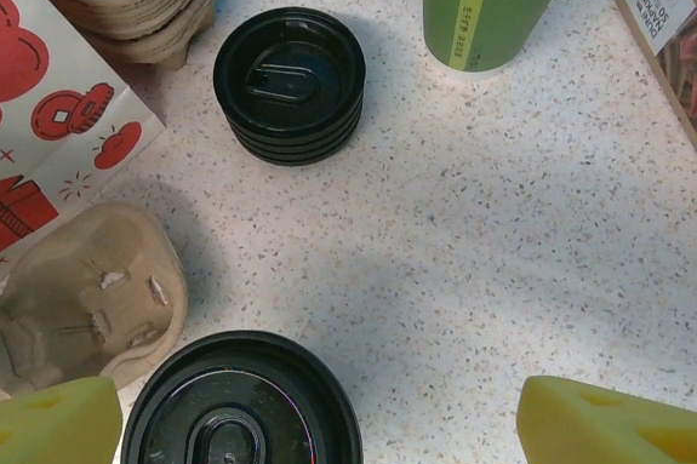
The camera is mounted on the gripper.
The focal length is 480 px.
Query: Viewed in portrait after a clockwise quarter-turn, does the cup lie toward the bottom or top? Answer in JSON.
Result: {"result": "bottom"}
Query: From the camera's viewpoint, should the cup be moved right or left to close the sideways gap to the black lid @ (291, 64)? Answer in JSON.
Result: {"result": "left"}
